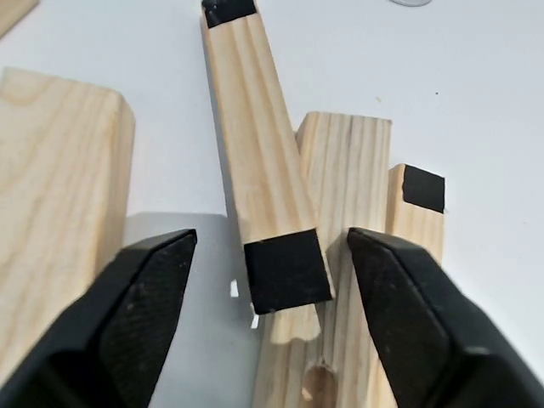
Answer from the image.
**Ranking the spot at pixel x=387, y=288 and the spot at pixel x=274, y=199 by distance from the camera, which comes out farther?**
spot at pixel x=274, y=199

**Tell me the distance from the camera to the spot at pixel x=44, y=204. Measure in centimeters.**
8.3

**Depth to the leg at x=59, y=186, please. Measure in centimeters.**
8.6

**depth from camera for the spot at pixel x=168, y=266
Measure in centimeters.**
7.9

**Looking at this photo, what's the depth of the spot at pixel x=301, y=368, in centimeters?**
8.4

